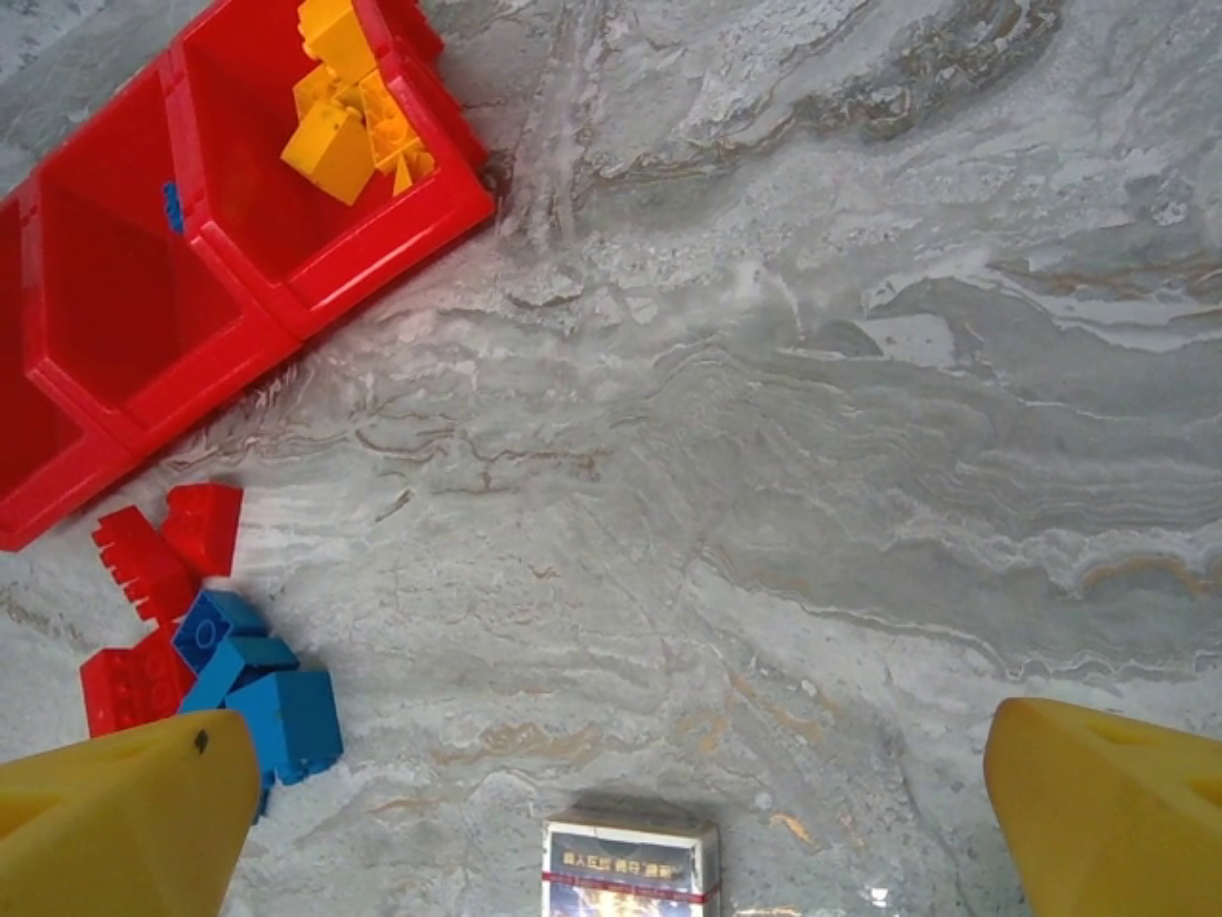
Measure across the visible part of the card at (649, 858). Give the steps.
Physical size ~ 6.2 cm
Endpoints: (543, 858), (720, 858)
Size in the image = 720 - 543 = 177 px
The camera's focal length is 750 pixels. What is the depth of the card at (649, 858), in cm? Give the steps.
Distance = focal length * physical size / size in the image = 750 * 6.2 / 177 = 26.3 cm
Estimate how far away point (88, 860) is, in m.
0.07
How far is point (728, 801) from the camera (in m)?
0.26
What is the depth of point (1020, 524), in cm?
24.0
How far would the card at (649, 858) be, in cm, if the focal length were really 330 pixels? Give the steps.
Distance = focal length * physical size / size in the image = 330 * 6.2 / 177 = 11.6 cm
